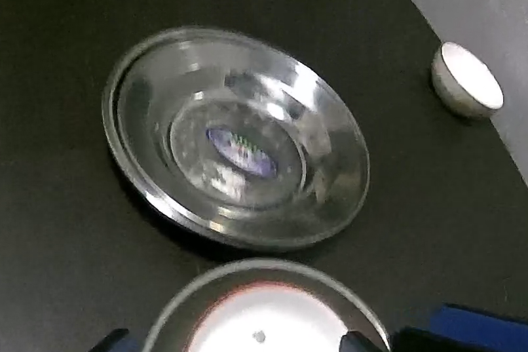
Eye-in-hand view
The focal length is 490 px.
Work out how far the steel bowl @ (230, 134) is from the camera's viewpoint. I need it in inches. 11.8
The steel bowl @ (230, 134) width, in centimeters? 16.1
